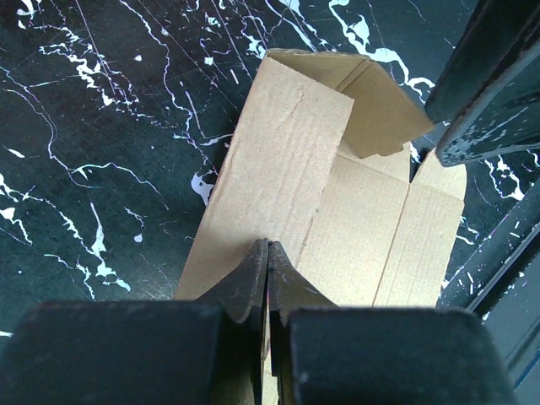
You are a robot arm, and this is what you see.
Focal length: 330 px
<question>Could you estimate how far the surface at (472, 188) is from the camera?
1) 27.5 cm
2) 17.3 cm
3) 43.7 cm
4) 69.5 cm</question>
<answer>1</answer>
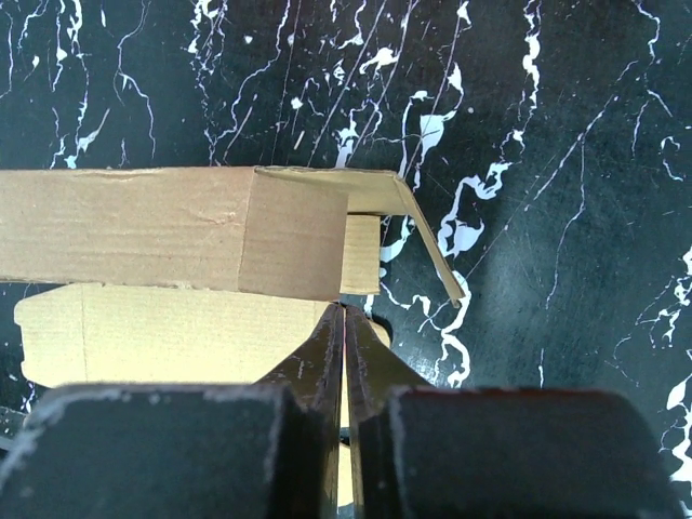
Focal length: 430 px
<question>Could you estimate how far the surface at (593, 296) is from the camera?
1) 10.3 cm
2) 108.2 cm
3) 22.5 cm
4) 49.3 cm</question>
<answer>3</answer>
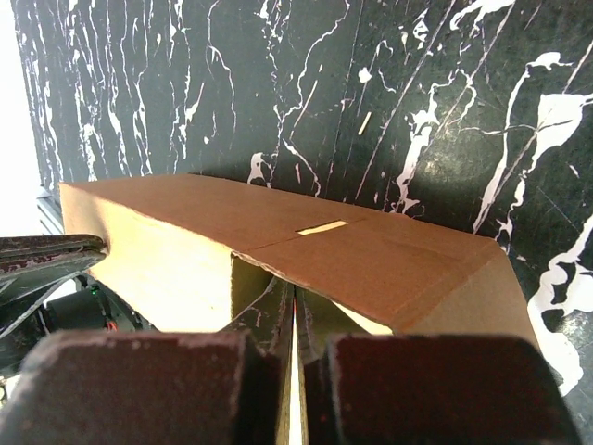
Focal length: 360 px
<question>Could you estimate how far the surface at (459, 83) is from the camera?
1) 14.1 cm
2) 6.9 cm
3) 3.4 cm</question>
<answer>1</answer>
